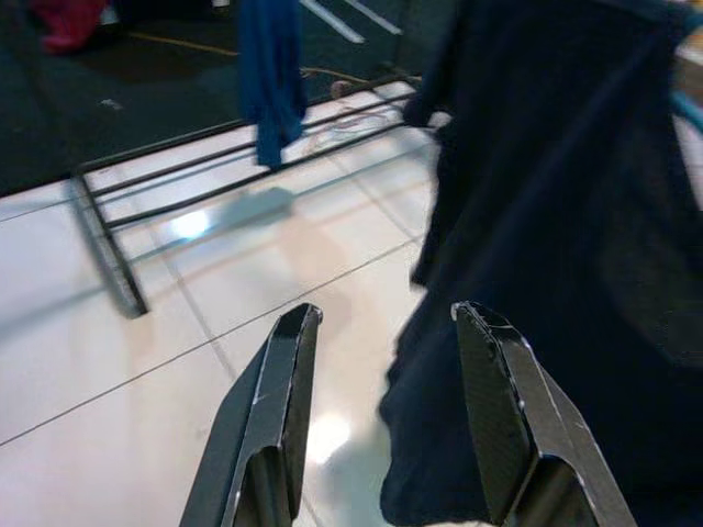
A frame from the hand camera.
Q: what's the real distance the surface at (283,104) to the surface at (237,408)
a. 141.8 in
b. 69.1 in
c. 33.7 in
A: c
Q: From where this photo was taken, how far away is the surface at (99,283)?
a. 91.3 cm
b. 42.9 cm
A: a
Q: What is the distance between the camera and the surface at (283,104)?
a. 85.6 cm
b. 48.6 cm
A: a
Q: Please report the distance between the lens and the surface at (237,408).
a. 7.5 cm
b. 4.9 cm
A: a
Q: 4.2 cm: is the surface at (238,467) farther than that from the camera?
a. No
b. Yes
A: b
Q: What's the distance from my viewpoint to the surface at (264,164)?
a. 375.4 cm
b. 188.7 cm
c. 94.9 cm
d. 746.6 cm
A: c
